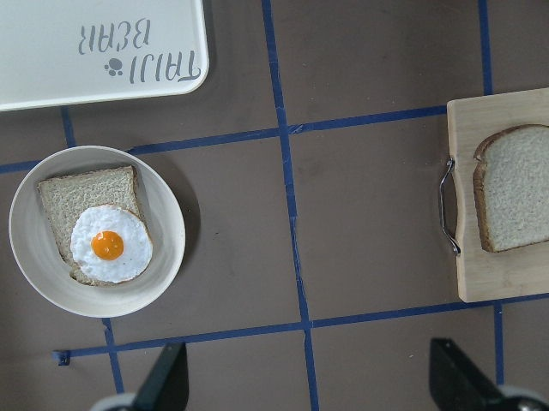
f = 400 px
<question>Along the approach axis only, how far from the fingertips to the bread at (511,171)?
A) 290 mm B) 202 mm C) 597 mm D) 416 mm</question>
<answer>A</answer>
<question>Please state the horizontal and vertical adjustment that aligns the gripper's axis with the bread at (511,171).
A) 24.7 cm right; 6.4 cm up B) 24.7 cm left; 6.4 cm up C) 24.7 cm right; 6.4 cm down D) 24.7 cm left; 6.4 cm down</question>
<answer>A</answer>
